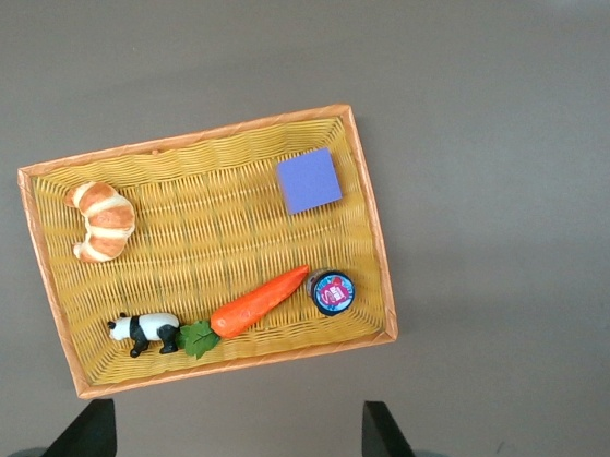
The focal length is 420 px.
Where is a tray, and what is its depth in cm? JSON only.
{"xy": [44, 263], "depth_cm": 49.5}
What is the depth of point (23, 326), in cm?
56.2
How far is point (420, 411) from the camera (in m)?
0.57
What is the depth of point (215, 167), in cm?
53.5
